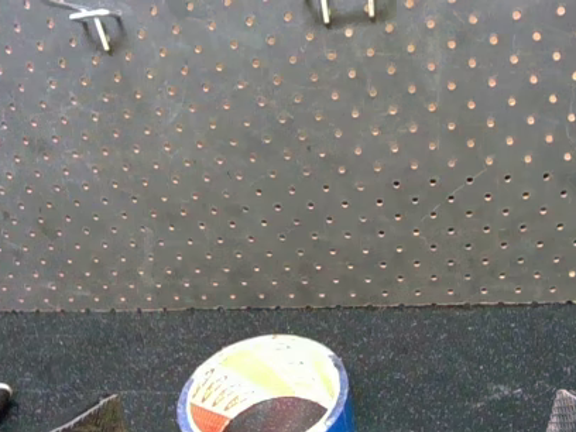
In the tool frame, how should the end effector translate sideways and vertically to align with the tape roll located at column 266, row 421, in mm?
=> Left by 48 millimetres; down by 153 millimetres.
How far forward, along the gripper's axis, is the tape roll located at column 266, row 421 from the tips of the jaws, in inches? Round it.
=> 5 inches.
